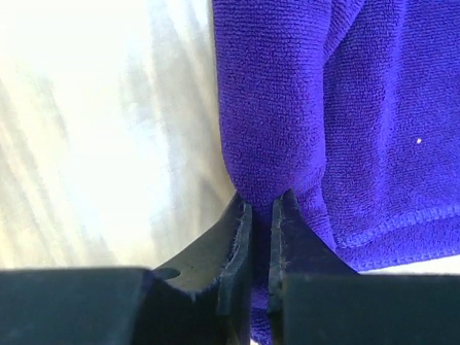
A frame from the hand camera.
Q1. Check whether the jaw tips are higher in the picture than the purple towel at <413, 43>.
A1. no

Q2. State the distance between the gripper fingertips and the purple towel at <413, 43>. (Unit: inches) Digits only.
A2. 3.3

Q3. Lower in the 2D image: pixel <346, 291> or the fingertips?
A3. pixel <346, 291>

